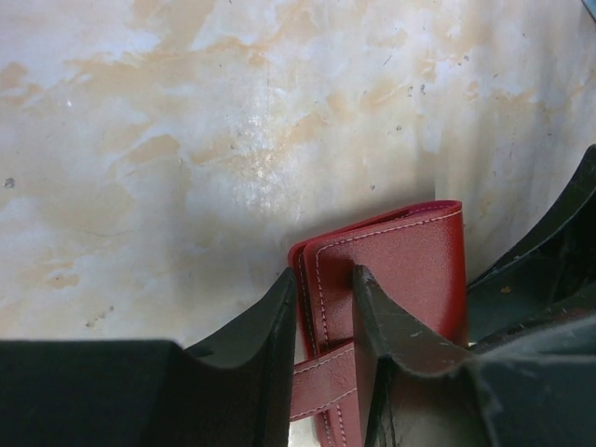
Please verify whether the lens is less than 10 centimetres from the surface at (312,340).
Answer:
no
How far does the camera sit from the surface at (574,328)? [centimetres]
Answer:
Its depth is about 13.6 centimetres.
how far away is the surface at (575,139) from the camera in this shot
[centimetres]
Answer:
Close to 22.6 centimetres.
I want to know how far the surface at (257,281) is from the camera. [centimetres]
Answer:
About 14.8 centimetres.
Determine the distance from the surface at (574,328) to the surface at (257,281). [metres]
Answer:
Around 0.115 metres.
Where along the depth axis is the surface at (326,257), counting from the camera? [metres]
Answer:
About 0.147 metres.
